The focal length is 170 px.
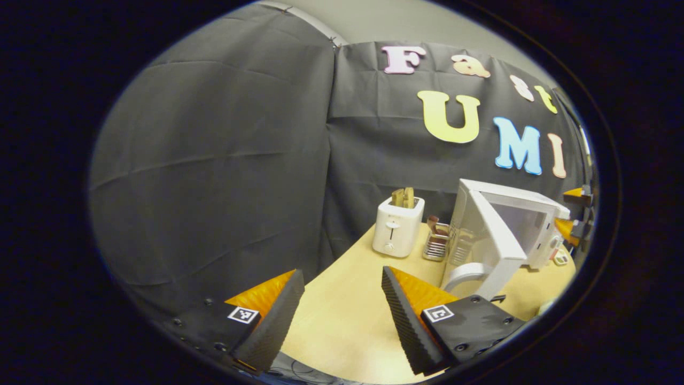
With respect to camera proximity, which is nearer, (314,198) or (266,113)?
(266,113)

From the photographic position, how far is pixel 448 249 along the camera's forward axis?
456 mm

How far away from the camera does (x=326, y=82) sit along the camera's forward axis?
0.78 meters

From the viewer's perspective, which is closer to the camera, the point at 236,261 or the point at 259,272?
the point at 236,261

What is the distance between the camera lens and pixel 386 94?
2.513 ft

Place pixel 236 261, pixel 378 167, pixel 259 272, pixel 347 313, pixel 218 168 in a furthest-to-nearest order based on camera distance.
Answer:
pixel 378 167, pixel 259 272, pixel 236 261, pixel 218 168, pixel 347 313

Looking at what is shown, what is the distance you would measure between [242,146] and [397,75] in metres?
0.91

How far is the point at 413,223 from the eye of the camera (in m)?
0.48

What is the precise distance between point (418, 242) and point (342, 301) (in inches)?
16.36

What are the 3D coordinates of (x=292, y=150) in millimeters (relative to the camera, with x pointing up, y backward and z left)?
(227, -707, 224)

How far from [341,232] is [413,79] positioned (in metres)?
1.15

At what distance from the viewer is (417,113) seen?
73.7cm

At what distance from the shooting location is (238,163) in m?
0.51

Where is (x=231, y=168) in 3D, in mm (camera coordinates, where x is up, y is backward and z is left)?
(105, -486, 382)

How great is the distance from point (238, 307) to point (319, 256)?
1.01 metres

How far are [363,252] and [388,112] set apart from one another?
78.1 cm

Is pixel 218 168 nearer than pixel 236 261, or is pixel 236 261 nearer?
pixel 218 168

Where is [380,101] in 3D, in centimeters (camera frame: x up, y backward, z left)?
(58.6, -78.6, -20.1)

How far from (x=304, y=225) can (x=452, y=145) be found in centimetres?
90.0

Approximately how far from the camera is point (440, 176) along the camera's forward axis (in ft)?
2.52

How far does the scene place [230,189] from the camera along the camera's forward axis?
0.50 m

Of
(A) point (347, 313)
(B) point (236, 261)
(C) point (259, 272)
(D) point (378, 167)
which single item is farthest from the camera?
(D) point (378, 167)

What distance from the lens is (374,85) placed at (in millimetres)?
773
